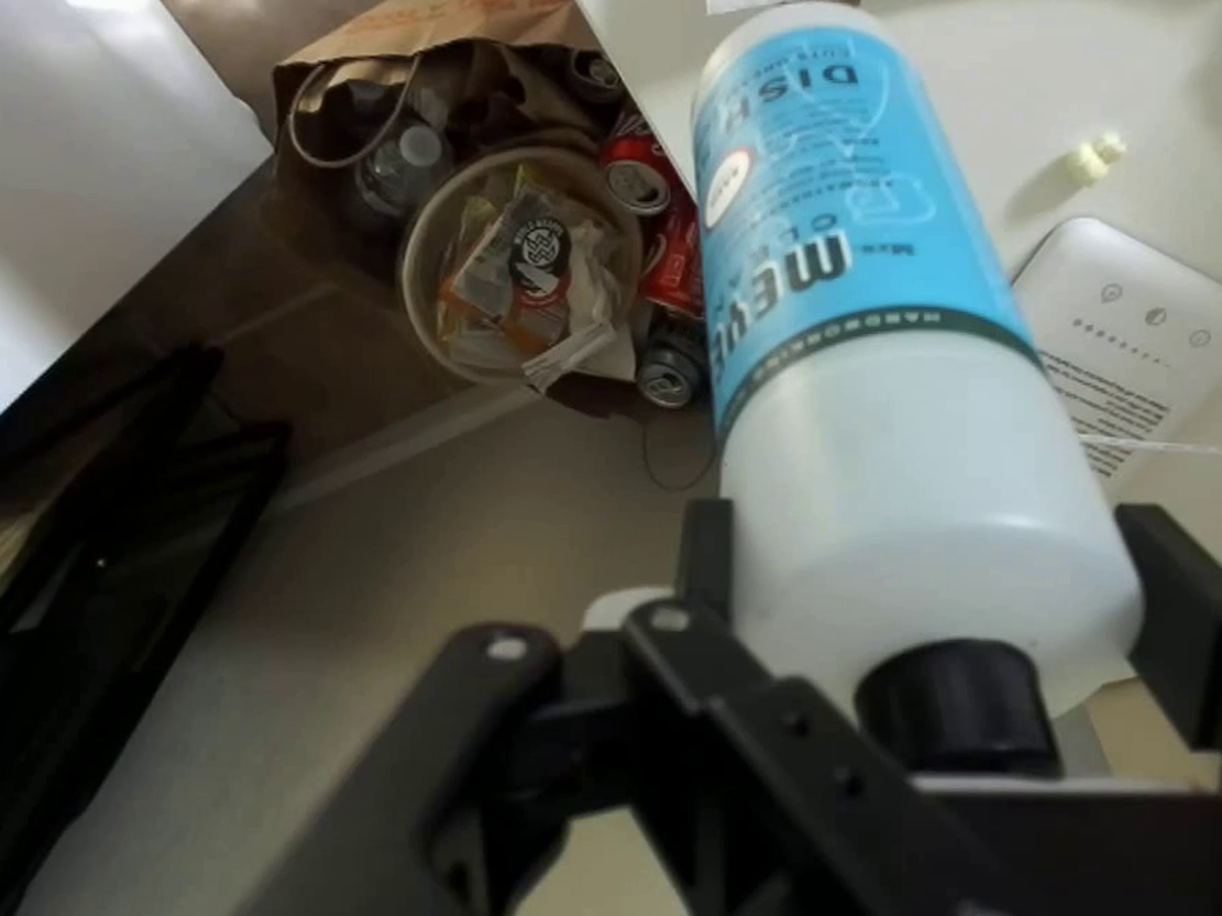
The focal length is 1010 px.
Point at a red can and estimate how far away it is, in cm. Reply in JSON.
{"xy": [643, 177], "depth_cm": 78.7}
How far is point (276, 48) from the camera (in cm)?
110.6
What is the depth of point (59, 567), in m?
1.27
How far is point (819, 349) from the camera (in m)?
0.16
